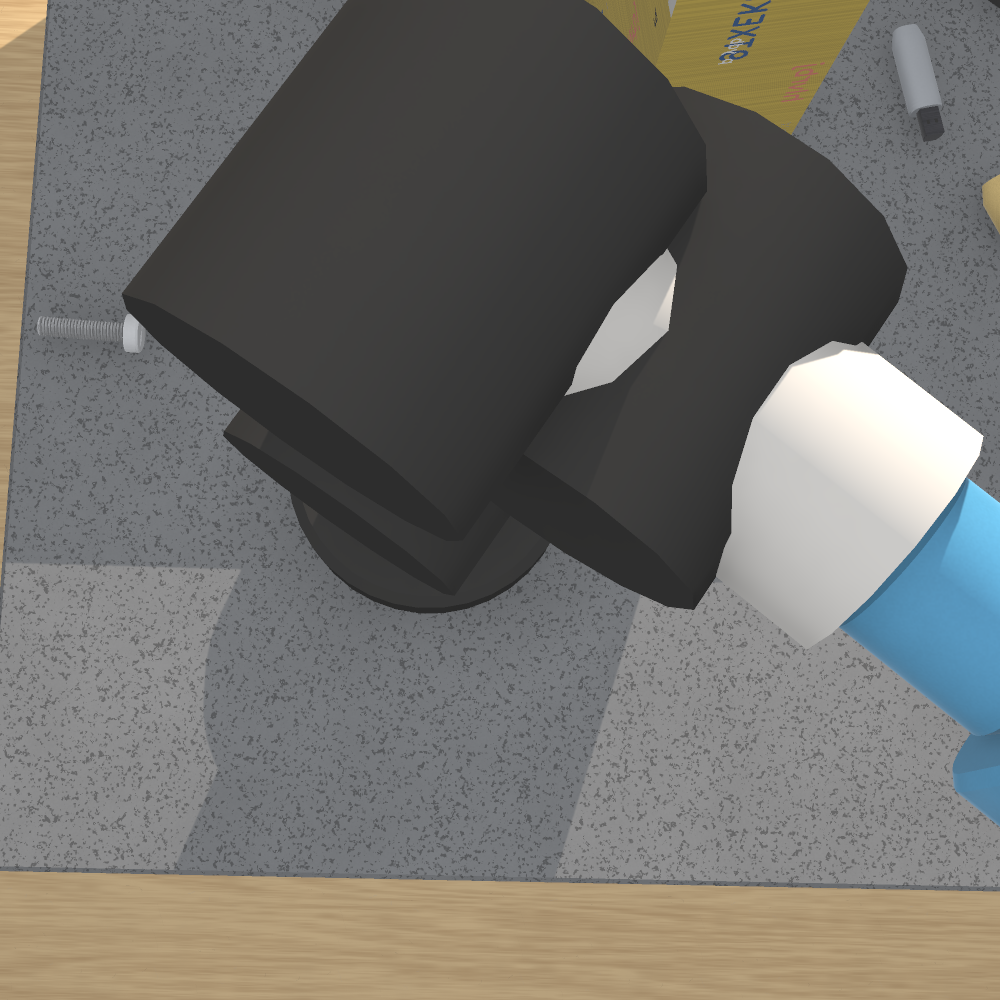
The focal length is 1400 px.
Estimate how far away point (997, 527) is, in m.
0.304
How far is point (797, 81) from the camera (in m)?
0.500
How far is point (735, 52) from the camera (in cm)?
46.9
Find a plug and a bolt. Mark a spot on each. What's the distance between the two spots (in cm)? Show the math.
Plug: pixel (918, 80), depth ≈ 58.3 cm
Bolt: pixel (96, 330), depth ≈ 55.4 cm
Offset across the image ≈ 35.1 cm
Depth offset = 58.3 - 55.4 = 2.9 cm
Straight-line distance = √(offset across the image² + depth offset²) = √(35.1² + 2.9²) = 35.2 cm
